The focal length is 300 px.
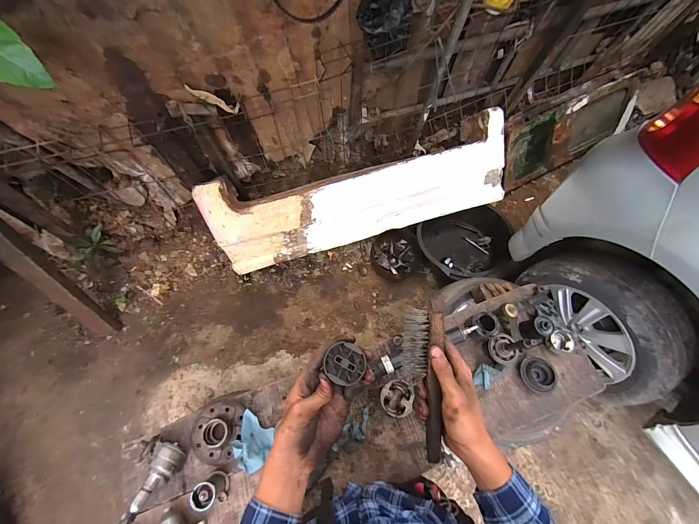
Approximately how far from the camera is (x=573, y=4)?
1.139m

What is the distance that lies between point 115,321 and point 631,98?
2.913 metres

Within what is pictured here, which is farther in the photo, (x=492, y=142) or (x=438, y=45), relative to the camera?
(x=492, y=142)

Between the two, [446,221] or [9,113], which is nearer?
[9,113]

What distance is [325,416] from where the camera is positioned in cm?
35.4

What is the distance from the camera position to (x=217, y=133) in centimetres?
109.6

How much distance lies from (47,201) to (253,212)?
87.7 centimetres

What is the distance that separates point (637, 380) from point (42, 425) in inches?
85.32

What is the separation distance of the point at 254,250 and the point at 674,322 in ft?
4.860

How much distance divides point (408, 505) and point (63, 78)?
1.237 m

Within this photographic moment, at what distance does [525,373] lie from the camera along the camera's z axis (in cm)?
82.4

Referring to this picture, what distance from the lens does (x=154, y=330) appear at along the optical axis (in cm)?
133.1

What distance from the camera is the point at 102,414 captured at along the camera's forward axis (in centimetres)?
119.9

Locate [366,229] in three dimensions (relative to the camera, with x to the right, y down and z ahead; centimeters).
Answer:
(7.9, -15.0, 138.9)

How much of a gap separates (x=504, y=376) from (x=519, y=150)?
1192 millimetres

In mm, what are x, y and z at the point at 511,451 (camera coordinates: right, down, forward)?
(661, 774, 1210)

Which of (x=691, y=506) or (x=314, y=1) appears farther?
(x=691, y=506)

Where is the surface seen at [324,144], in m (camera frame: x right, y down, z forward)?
(-0.120, -0.555, 1.401)

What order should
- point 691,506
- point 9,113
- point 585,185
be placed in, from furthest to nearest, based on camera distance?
point 691,506
point 585,185
point 9,113

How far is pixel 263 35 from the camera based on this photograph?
84.0 cm

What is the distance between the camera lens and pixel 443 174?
4.486 feet

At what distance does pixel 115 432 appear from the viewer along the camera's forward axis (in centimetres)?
116.0

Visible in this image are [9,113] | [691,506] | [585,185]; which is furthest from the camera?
[691,506]
